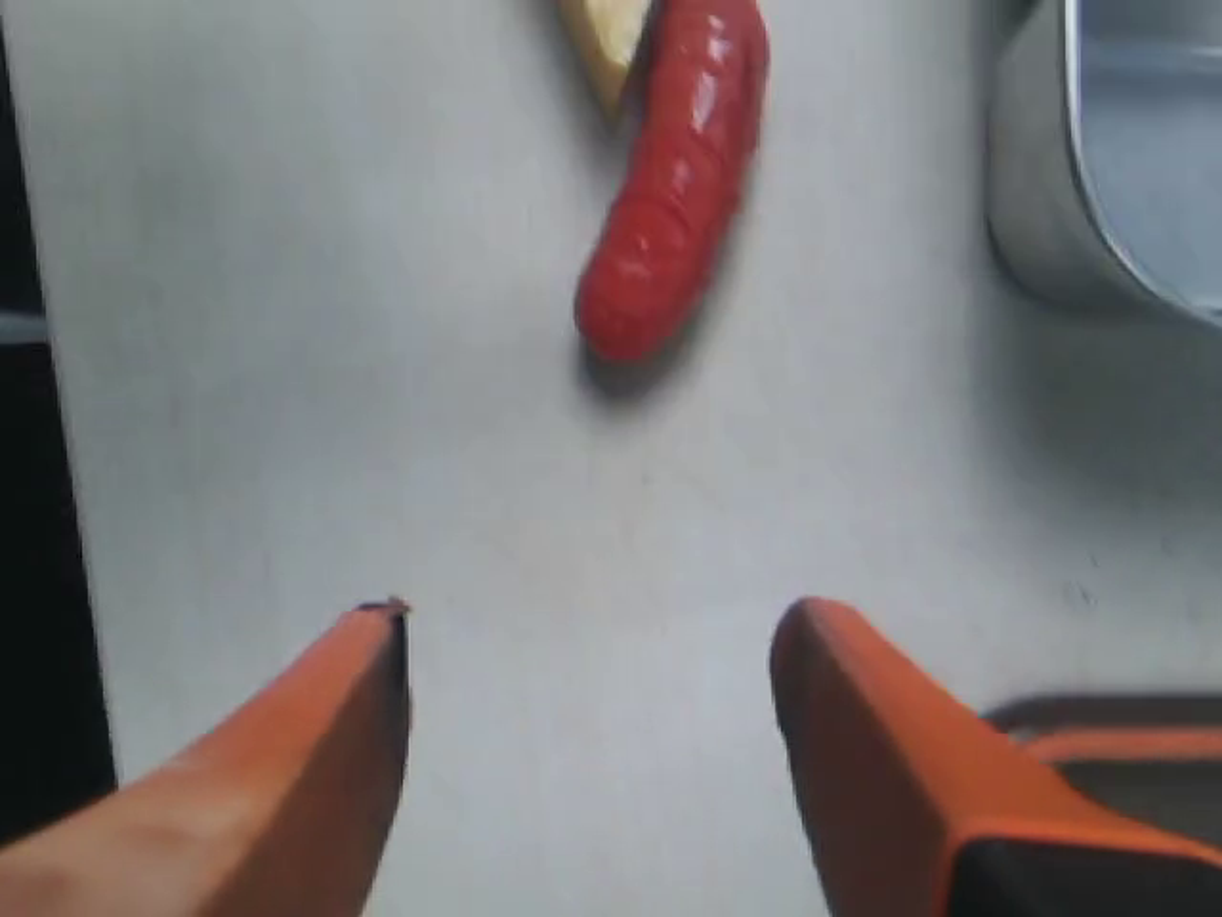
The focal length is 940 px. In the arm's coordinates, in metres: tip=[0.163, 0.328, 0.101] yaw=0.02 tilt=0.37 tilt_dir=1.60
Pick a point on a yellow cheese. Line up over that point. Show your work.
Yellow cheese: at (606, 37)
Going straight down, the gripper lands at: (598, 555)
Gap right in the image ≈ -0.001 m
Gap up in the image ≈ 0.117 m
Image right, in the arm's axes = (cos(yaw), sin(yaw)) = (cos(0.02), sin(0.02)) = (1.000, 0.020)
Image up, in the arm's axes = (-sin(yaw), cos(yaw)) = (-0.020, 1.000)
Move = gap right × image right + gap up × image up = -0.001 × (1.000, 0.020) + 0.117 × (-0.020, 1.000) = (-0.003, 0.117) m
Target = tip + move = (0.163, 0.328) + (-0.003, 0.117) = (0.160, 0.445) m
Distance to move = √((-0.003)² + 0.117²) = 0.117 m
Lined up to begin with (within 0.02 m)? 0.117 ≥ 0.02, so no
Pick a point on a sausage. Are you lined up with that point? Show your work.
Sausage: at (678, 180)
Going straight down, the gripper lands at: (598, 555)
Gap right in the image ≈ 0.016 m
Gap up in the image ≈ 0.086 m
Image right, in the arm's axes = (cos(yaw), sin(yaw)) = (cos(0.02), sin(0.02)) = (1.000, 0.020)
Image up, in the arm's axes = (-sin(yaw), cos(yaw)) = (-0.020, 1.000)
Move = gap right × image right + gap up × image up = 0.016 × (1.000, 0.020) + 0.086 × (-0.020, 1.000) = (0.014, 0.086) m
Target = tip + move = (0.163, 0.328) + (0.014, 0.086) = (0.177, 0.414) m
Distance to move = √(0.014² + 0.086²) = 0.087 m
Lined up (within 0.02 m)? 0.087 ≥ 0.02, so no
